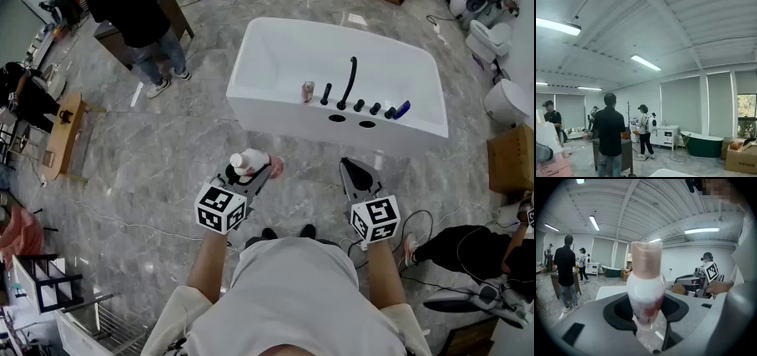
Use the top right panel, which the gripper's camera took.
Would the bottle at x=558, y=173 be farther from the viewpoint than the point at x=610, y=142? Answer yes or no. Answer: No
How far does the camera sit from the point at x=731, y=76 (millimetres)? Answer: Approximately 3572 mm
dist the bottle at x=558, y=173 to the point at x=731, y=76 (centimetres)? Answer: Approximately 464.3 cm
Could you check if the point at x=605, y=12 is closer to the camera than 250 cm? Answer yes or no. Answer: Yes
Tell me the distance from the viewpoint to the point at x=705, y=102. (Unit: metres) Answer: Approximately 3.883 m
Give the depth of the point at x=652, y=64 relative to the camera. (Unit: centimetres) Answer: Approximately 312.5 cm
